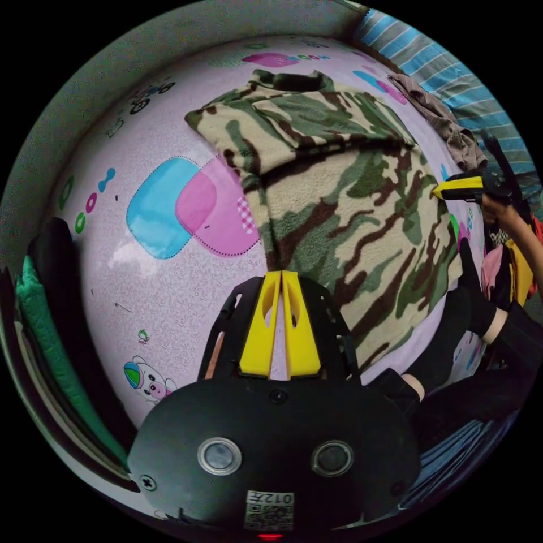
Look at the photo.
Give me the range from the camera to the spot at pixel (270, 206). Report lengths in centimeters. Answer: 18.3 centimeters
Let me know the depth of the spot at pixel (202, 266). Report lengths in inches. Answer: 7.5 inches
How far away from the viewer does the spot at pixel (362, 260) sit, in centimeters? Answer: 20.2 centimeters
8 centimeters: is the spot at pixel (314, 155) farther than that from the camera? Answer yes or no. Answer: yes
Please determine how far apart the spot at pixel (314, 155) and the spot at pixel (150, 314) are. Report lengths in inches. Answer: 12.9 inches
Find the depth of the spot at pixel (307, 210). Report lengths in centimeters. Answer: 19.0 centimeters
